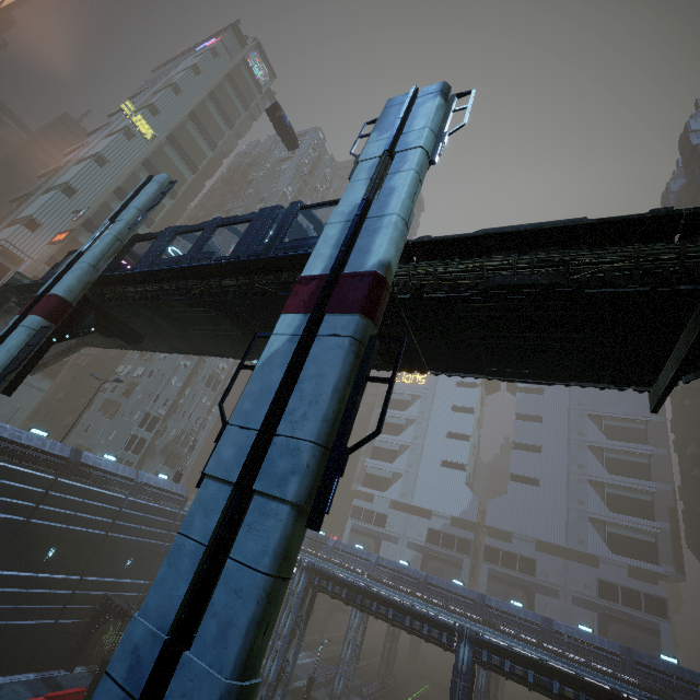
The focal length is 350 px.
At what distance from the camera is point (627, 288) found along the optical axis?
682 centimetres

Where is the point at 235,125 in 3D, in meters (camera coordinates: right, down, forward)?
(-19.18, -37.71, 58.72)

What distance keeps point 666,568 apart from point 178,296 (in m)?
74.4

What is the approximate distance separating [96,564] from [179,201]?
157 feet

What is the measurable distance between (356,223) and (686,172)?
283 feet

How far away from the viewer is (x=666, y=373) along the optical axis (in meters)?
8.26

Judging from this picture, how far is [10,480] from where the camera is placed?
23266 mm

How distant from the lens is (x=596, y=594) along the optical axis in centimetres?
5122

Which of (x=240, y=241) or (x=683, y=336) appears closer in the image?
(x=683, y=336)

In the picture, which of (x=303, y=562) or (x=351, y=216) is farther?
(x=303, y=562)

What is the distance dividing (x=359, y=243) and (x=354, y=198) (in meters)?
1.98

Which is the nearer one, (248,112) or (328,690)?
(328,690)

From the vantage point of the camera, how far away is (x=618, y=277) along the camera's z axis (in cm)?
678

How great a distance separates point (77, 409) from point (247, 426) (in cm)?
5929

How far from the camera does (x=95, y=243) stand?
1595cm

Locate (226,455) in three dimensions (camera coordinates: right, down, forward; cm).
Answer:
(-210, 180, 598)

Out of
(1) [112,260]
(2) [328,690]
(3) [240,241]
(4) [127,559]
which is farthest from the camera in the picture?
(2) [328,690]

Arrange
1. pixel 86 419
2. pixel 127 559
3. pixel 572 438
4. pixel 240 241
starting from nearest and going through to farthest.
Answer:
pixel 240 241, pixel 127 559, pixel 86 419, pixel 572 438

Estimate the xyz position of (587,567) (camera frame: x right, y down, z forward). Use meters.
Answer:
(36.15, 32.99, 53.19)

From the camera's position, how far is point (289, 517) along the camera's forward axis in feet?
16.5

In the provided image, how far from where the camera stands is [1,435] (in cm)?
2302

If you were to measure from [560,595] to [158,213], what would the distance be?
80.5 meters

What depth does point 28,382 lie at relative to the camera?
3891 centimetres
